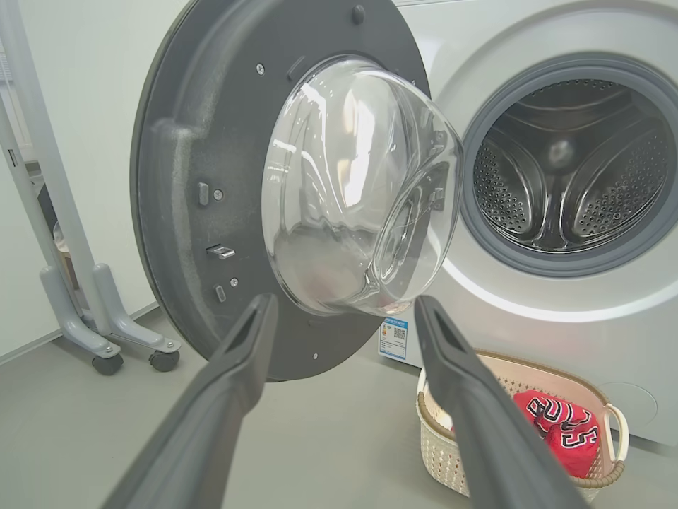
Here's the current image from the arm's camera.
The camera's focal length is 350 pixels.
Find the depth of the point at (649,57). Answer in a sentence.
Relative to the camera, the point at (649,57) sits at a depth of 42.4 centimetres.
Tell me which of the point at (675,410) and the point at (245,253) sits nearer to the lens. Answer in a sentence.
Between the point at (675,410) and the point at (245,253), the one closer to the camera is the point at (245,253).
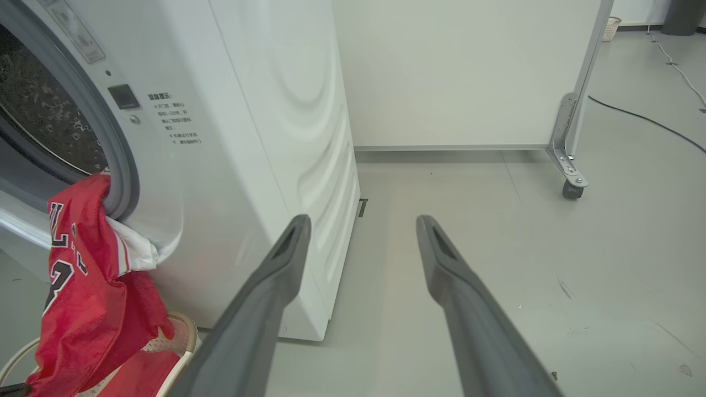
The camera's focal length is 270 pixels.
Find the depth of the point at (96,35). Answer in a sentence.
Relative to the camera, the point at (96,35) sits at a depth of 19.4 centimetres.
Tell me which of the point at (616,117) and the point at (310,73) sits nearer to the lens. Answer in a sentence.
Between the point at (616,117) and the point at (310,73), the one closer to the camera is the point at (310,73).
